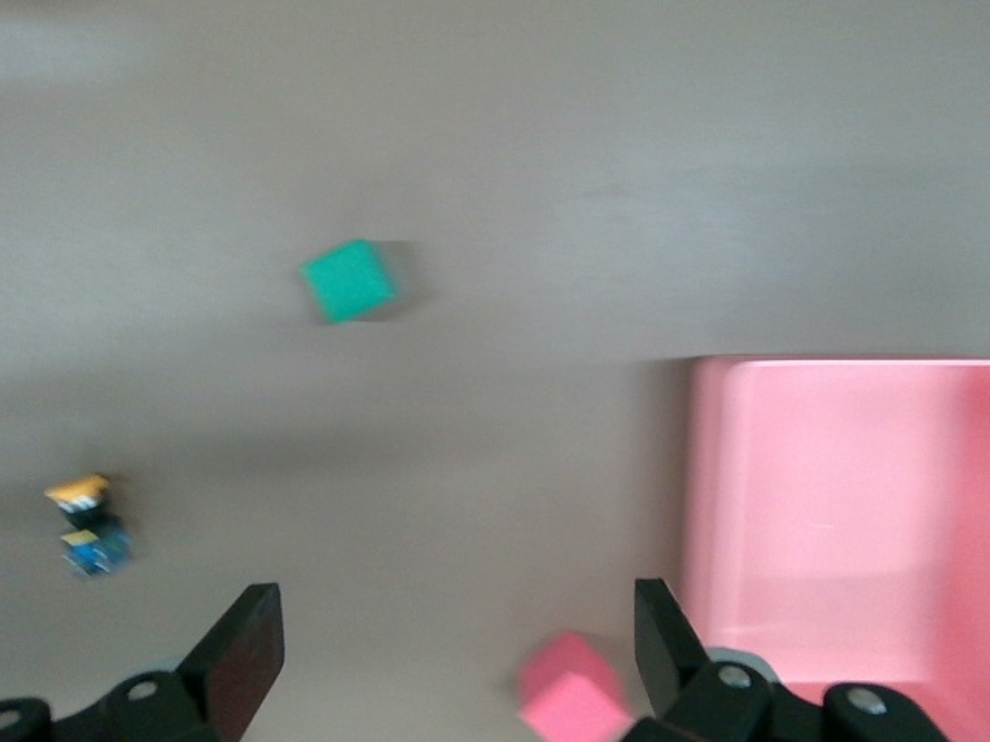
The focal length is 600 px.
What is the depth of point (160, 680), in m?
0.11
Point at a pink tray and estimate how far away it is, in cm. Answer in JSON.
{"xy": [840, 493], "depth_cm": 50.6}
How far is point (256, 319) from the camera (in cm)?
49.0
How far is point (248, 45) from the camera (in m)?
0.46
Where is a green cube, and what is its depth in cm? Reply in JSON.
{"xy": [348, 279], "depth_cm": 43.7}
